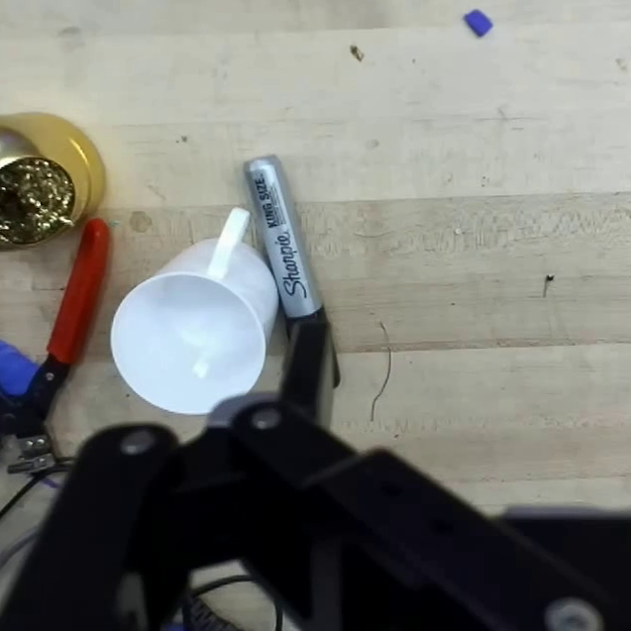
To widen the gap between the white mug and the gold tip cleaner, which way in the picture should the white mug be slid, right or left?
right
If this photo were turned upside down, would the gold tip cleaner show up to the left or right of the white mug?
right
